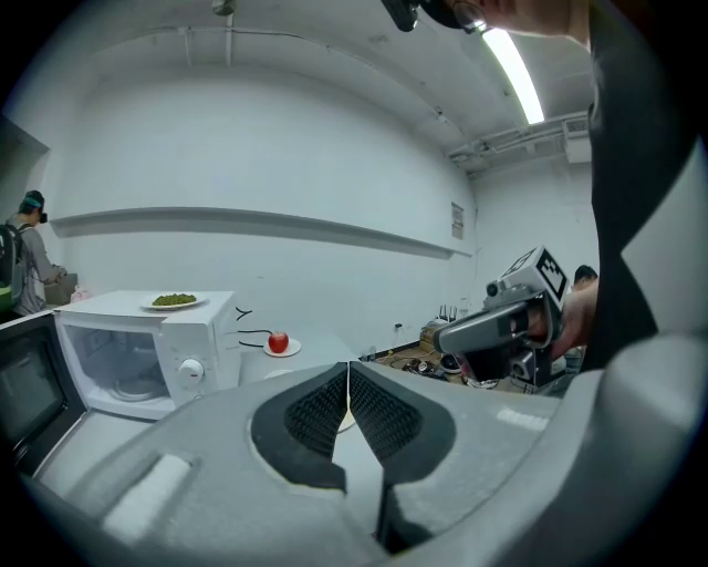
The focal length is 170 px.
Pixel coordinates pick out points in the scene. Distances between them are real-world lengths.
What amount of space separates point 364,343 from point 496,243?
280.2 centimetres

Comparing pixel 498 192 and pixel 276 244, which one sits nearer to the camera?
pixel 276 244

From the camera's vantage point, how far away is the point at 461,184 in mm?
2410

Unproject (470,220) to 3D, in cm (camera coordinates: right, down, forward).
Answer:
(217.8, -112.4, 259.6)

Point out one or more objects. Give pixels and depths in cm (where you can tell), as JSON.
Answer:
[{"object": "red fruit", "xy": [277, 342], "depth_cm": 59.1}, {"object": "microwave", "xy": [145, 353]}]

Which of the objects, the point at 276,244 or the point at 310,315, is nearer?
the point at 276,244

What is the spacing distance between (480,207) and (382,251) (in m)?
2.478

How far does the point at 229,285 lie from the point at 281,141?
1251mm

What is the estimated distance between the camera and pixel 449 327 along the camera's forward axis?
0.533ft

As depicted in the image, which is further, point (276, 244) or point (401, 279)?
point (401, 279)

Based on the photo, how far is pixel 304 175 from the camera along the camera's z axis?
3.981ft

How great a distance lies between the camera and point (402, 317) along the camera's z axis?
82.26 inches

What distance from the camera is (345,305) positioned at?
1670 mm

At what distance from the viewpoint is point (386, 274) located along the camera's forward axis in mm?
1883

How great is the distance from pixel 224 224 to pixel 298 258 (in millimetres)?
670

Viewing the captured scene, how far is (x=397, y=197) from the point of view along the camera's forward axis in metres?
1.702

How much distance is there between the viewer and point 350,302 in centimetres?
169.5

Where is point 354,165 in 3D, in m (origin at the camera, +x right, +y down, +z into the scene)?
(0.024, -1.116, 1.412)
